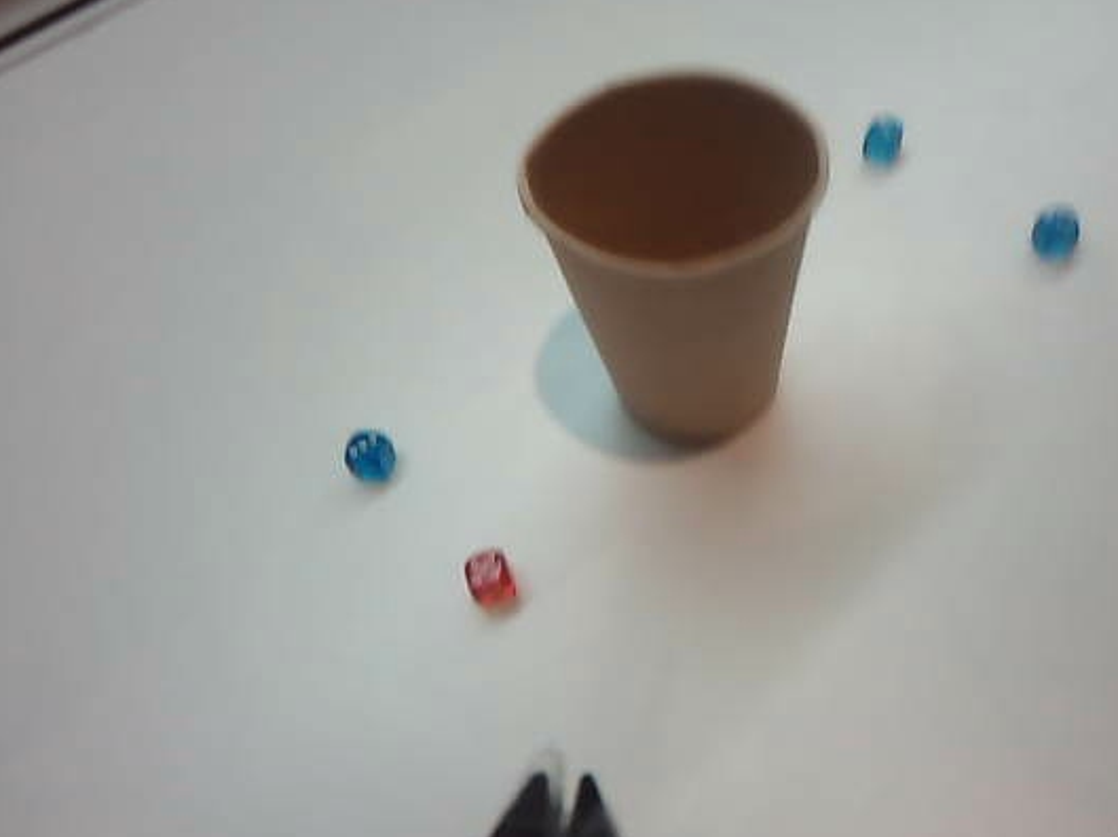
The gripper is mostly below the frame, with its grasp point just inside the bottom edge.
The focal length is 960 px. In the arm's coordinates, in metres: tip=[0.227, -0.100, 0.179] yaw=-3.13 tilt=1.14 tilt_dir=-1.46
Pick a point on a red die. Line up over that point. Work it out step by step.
Red die: pixel (491, 575)
Spot straight below the gripper: below the picture
Gap right in the picture ≈ -0.065 m
Gap up in the picture ≈ 0.099 m
Picture right, in the arm's axes = (cos(yaw), sin(yaw)) = (cos(-3.13), sin(-3.13)) = (-1.000, -0.012)
Picture up, in the arm's axes = (-sin(yaw), cos(yaw)) = (0.012, -1.000)
Move = gap right × picture right + gap up × picture up = -0.065 × (-1.000, -0.012) + 0.099 × (0.012, -1.000) = (0.066, -0.098) m
New position = tip + move = (0.227, -0.100) + (0.066, -0.098) = (0.293, -0.198) m
Length of the move = √(0.066² + (-0.098)²) = 0.118 m
Lined up before the move (within 0.02 m)? 0.118 ≥ 0.02, so no
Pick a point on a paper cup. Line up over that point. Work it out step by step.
Paper cup: pixel (679, 248)
Spot straight below the gripper: below the picture
Gap right in the picture ≈ -0.008 m
Gap up in the picture ≈ 0.193 m
Picture right, in the arm's axes = (cos(yaw), sin(yaw)) = (cos(-3.13), sin(-3.13)) = (-1.000, -0.012)
Picture up, in the arm's axes = (-sin(yaw), cos(yaw)) = (0.012, -1.000)
Move = gap right × picture right + gap up × picture up = -0.008 × (-1.000, -0.012) + 0.193 × (0.012, -1.000) = (0.010, -0.193) m
New position = tip + move = (0.227, -0.100) + (0.010, -0.193) = (0.237, -0.293) m
Length of the move = √(0.010² + (-0.193)²) = 0.193 m
Lined up before the move (within 0.02 m)? 0.193 ≥ 0.02, so no
